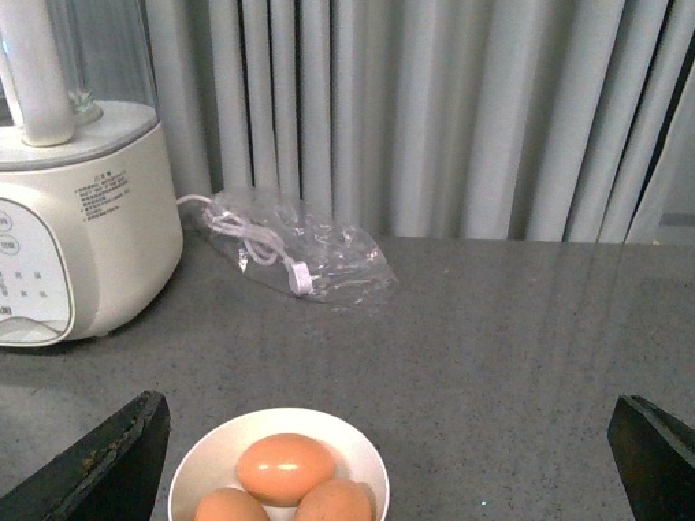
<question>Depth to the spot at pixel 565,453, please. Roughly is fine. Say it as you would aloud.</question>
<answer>Thirty-eight centimetres.</answer>
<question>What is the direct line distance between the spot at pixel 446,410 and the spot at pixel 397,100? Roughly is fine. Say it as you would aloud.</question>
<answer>Thirty-eight centimetres.</answer>
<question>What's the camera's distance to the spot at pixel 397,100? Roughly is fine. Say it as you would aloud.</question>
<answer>Sixty-four centimetres.</answer>
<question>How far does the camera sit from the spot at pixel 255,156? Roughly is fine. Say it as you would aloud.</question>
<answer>Sixty-five centimetres.</answer>
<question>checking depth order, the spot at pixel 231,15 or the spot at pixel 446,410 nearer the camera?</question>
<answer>The spot at pixel 446,410.</answer>
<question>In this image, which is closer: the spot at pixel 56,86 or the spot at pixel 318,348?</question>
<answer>The spot at pixel 56,86.</answer>
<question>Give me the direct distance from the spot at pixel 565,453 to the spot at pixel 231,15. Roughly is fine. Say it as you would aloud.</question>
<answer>Fifty-one centimetres.</answer>
